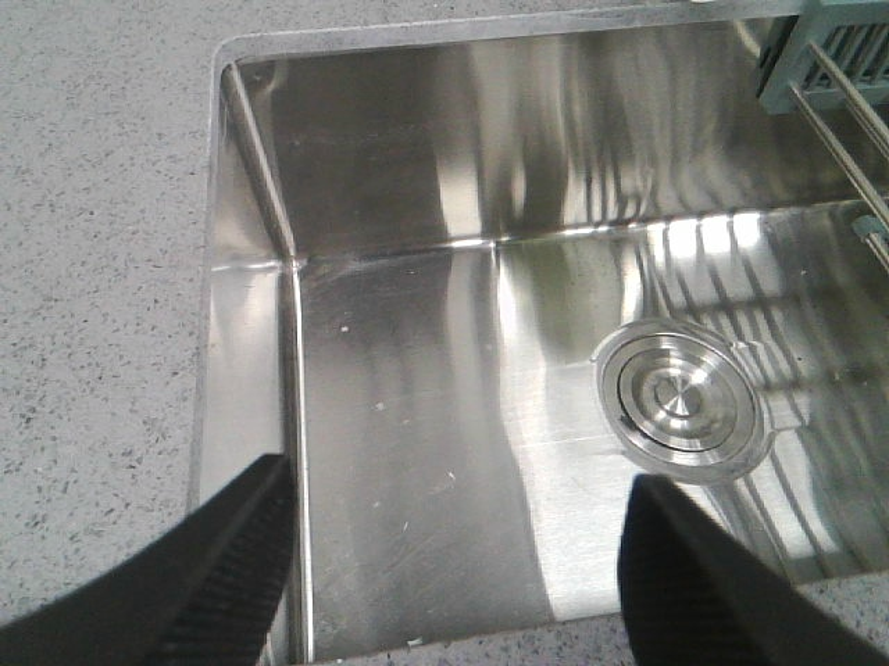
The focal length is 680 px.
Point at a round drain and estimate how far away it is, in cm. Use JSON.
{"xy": [677, 396], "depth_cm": 50.6}
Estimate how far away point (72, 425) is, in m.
0.258
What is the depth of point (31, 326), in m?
0.282
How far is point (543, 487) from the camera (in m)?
0.461
